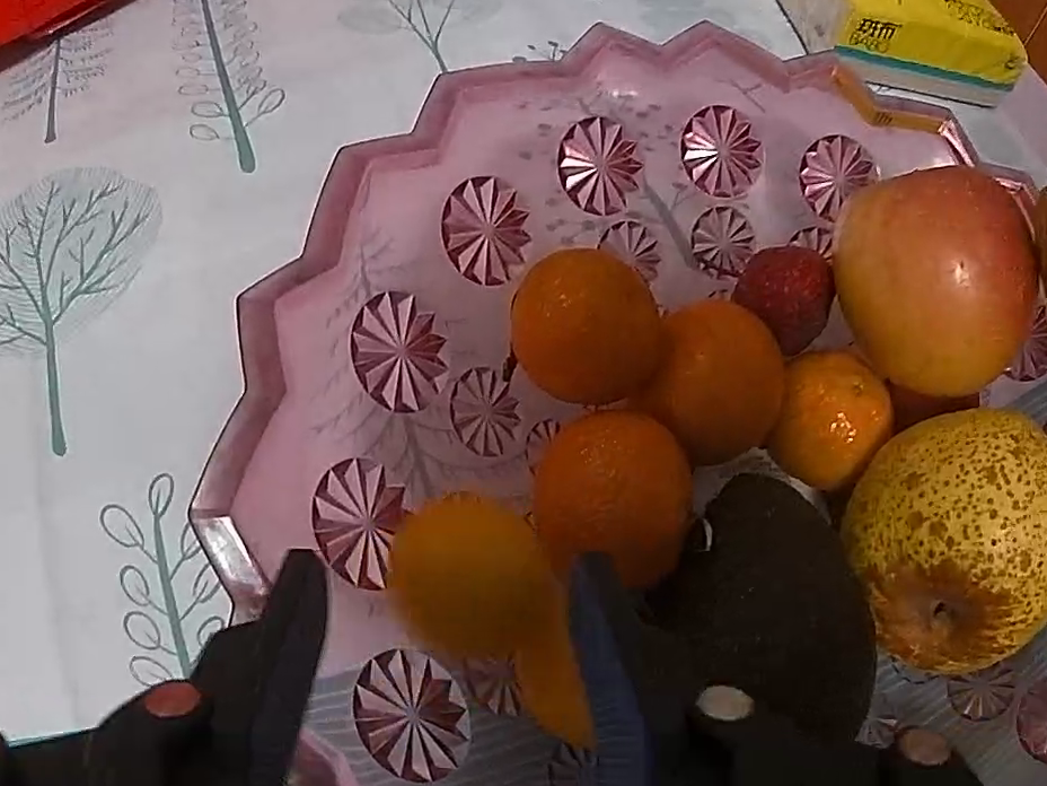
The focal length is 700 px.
If the dark avocado and the red apple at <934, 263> swapped places, would the dark avocado end up farther right in the picture?
[1] no [2] yes
2
Dragging the mouse pointer from the small orange at <583, 309> to the dark avocado in this image, which way would it move, right or left?
[1] left [2] right
2
If the image were flipped left-to-right, on which side of the red apple would the small orange at <583, 309> be, right or left?
[1] right [2] left
1
